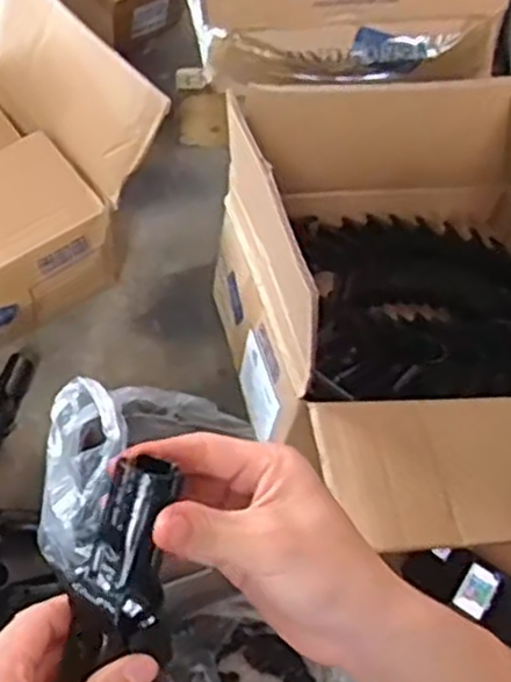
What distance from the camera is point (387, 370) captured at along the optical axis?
81.5 centimetres

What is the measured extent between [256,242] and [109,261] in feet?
0.959

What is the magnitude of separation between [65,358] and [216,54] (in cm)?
40.5

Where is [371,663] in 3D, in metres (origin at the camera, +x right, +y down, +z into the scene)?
(0.052, 0.151, 0.399)

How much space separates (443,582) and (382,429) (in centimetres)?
23.7

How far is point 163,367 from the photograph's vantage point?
3.304ft

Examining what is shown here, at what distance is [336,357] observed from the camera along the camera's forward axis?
824 mm

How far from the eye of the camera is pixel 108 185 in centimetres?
97.4

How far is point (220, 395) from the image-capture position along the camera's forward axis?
37.45 inches

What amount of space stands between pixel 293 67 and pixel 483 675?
0.751 metres

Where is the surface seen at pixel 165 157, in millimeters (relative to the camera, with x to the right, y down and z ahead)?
(-134, -264, 1217)

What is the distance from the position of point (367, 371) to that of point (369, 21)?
1.296 ft

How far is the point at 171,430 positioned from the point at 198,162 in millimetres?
497

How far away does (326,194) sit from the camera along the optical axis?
3.060ft

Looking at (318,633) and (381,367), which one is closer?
(318,633)

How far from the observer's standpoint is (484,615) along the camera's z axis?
863 millimetres

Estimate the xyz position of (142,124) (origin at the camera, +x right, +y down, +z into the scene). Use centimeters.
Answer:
(-12.7, -23.6, 92.2)

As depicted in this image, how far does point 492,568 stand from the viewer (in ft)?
2.922

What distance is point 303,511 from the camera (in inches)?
15.65
